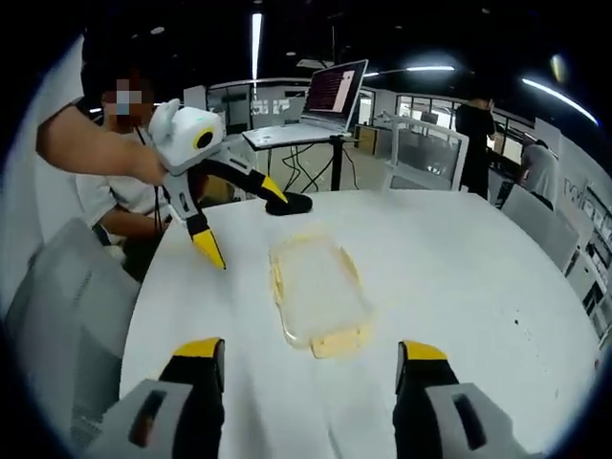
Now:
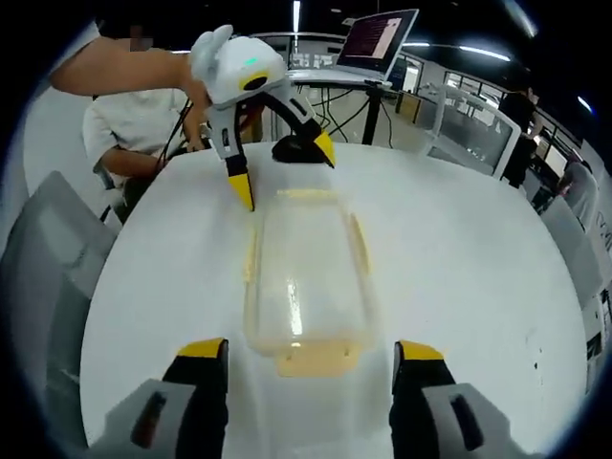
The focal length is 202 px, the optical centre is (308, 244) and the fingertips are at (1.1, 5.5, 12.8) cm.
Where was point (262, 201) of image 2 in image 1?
[264, 249]
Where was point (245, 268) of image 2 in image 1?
[274, 293]
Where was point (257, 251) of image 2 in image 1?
[280, 281]
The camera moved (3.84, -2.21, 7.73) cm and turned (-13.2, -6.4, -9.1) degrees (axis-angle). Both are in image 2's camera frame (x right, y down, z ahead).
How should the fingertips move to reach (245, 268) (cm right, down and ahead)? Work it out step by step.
In image 1: (274, 293)
Lens distortion: small
Without the rotation = (274, 293) rotated by (13.2, 6.4, 9.1) degrees = (294, 241)
Disparity in x = 294 - 245 = 49 px
Pixels from centre = 294 - 308 = -14 px
Depth = (focal length * move right - pixels from centre * move ahead) / disparity = (202 * 3.84 - (-14) * 7.73) / 49 = (775.68 - (-108.22)) / 49 = 883.9 / 49 = 18.0 cm
Right of the camera: about -5.8 cm
Down from the camera: about 2.2 cm
Offset = (right, down, depth) - fingertips = (-5.8, 2.2, 18.0) - (1.1, 5.5, 12.8) = (-6.9, -3.3, 5.2) cm
Between the fingers? no
